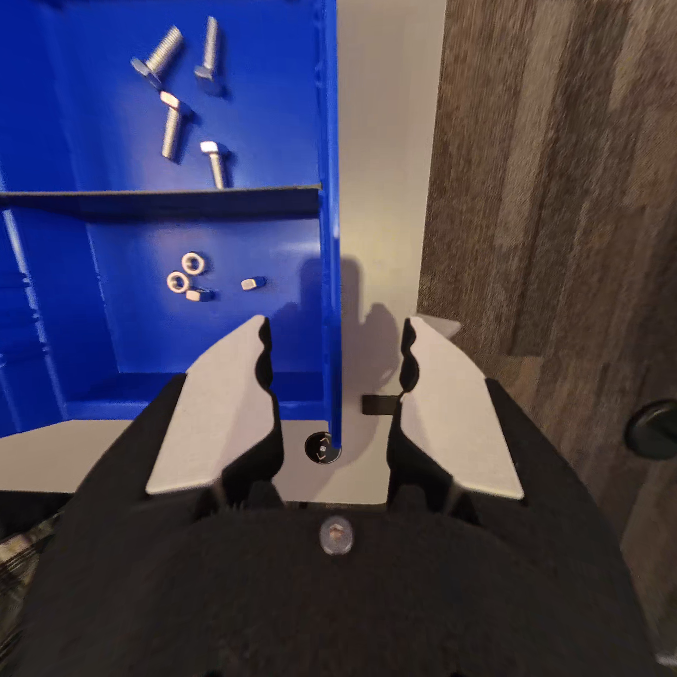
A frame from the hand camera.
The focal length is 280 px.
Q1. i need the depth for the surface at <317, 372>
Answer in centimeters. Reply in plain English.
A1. The surface at <317, 372> is at a depth of 24.7 cm.

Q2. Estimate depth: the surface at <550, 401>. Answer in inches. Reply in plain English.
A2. In this image, the depth of the surface at <550, 401> is roughly 41.3 in.

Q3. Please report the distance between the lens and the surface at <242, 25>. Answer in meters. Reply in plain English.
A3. In this image, the depth of the surface at <242, 25> is roughly 0.188 m.

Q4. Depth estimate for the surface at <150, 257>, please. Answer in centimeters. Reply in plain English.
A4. From where the picture was taken, the surface at <150, 257> is about 22.8 cm away.

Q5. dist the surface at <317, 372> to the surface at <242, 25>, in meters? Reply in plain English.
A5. The surface at <242, 25> lies at a distance from the surface at <317, 372> of about 0.249 m.

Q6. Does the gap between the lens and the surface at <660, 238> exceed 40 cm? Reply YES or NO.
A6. YES

